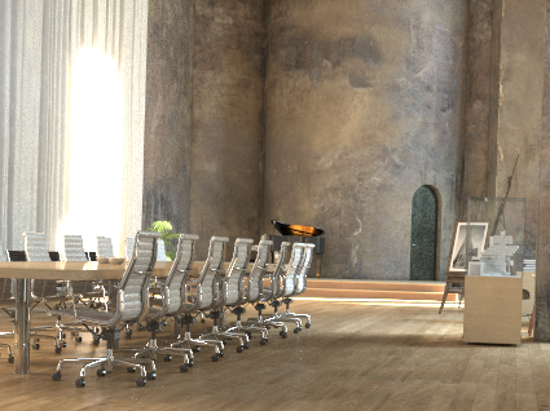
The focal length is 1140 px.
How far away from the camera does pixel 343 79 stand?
26.7 meters

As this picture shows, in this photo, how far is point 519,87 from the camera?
766 inches

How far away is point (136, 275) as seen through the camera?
7618 mm

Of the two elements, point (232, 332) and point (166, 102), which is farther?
point (166, 102)

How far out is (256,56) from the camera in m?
28.6

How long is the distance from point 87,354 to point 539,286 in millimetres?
5371

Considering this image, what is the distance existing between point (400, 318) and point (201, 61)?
42.5ft

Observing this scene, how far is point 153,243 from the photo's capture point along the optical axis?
7784 millimetres

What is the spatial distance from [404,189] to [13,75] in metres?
11.5

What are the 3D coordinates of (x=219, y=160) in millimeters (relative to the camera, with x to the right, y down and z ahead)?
(-1337, -1060, 27823)

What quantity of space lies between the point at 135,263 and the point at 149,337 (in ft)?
13.9

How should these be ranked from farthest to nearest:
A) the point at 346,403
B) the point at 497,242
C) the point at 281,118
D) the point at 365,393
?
the point at 281,118 > the point at 497,242 > the point at 365,393 > the point at 346,403

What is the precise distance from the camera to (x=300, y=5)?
27340mm

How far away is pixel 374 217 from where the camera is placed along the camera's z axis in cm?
2641

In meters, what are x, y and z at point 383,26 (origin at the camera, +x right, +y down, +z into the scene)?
(2.53, -4.13, 26.59)

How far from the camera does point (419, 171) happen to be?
26.7m

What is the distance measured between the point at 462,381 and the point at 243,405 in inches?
86.1

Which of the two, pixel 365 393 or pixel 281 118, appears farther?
pixel 281 118

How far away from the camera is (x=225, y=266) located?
10.5 metres

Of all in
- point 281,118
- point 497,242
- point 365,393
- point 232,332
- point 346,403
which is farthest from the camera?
point 281,118

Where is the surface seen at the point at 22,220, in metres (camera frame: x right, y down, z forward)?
(-3.92, 0.25, 17.92)

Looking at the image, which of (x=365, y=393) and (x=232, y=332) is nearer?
(x=365, y=393)

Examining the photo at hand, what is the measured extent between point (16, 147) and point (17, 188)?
0.65 meters
